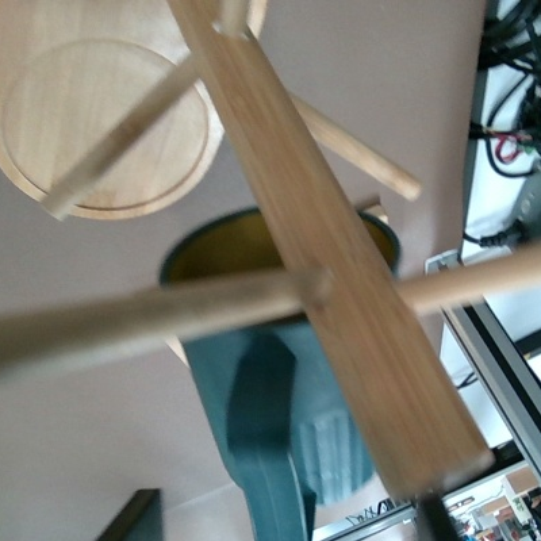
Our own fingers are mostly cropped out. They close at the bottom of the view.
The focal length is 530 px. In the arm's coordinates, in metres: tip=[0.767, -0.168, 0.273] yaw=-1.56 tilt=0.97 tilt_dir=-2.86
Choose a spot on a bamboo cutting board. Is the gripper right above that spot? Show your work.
Bamboo cutting board: at (71, 64)
Going straight down, the gripper lands at: (287, 528)
Offset right in the picture ≈ -0.025 m
Offset up in the picture ≈ 0.013 m
Picture right, in the arm's axes = (cos(yaw), sin(yaw)) = (cos(-1.56), sin(-1.56)) = (0.011, -1.000)
Picture up, in the arm's axes = (-sin(yaw), cos(yaw)) = (1.000, 0.011)
Move = offset right × picture right + offset up × picture up = -0.025 × (0.011, -1.000) + 0.013 × (1.000, 0.011) = (0.013, 0.025) m
Target = tip + move = (0.767, -0.168) + (0.013, 0.025) = (0.780, -0.143) m
Length of the move = √(0.013² + 0.025²) = 0.028 m
Lined up (within 0.02 m)? 0.028 ≥ 0.02, so no
